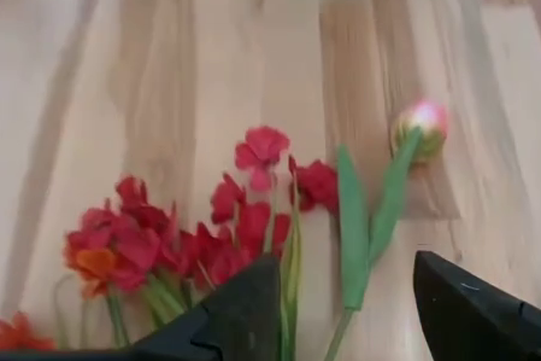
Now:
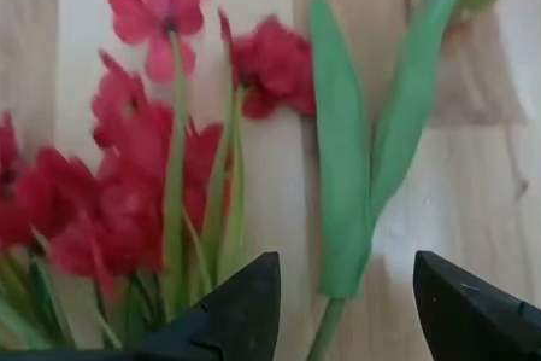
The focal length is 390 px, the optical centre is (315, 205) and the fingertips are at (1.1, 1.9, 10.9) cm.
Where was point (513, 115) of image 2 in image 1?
[453, 214]
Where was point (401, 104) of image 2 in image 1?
[387, 207]
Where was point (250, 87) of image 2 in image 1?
[302, 194]
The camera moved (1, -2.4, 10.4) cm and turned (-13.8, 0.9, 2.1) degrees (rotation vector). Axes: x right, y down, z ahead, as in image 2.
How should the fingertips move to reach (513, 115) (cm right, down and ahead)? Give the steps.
Same point in image 1: (453, 214)
Lens distortion: small
Without the rotation = (453, 214) rotated by (13.8, -0.9, -2.1) degrees = (448, 114)
Parallax in x = 448 − 513 = -65 px
Pixels from centre = 448 − 315 = 133 px
Depth = (focal length × move right − pixels from centre × move ahead) ÷ parallax = (390 × 1 − 133 × 10.4) ÷ (-65) = (390 − 1383.2) ÷ (-65) = -993.2 ÷ (-65) = 15.3 cm
Right of the camera = (x − centre x) × depth ÷ focal length = (513 − 315) × 15.3 ÷ 390 = 7.8 cm
Down from the camera = (y − centre y) × depth ÷ focal length = (115 − 205) × 15.3 ÷ 390 = -3.5 cm
Offset = (right, down, depth) − fingertips = (7.8, -3.5, 15.3) − (1.1, 1.9, 10.9) = (6.7, -5.4, 4.4) cm
Between the fingers? no
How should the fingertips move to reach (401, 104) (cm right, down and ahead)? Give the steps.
Same point in image 1: (387, 207)
Lens distortion: small, but the point shifts too little to triangulate reliably
Depth ≈ 13.3 cm
Right of the camera = (x − centre x) × depth ÷ focal length = (401 − 315) × 13.3 ÷ 390 = 2.9 cm
Down from the camera = (y − centre y) × depth ÷ focal length = (104 − 205) × 13.3 ÷ 390 = -3.4 cm
Offset = (right, down, depth) − fingertips = (2.9, -3.4, 13.3) − (1.1, 1.9, 10.9) = (1.8, -5.3, 2.4) cm
Between the fingers? no
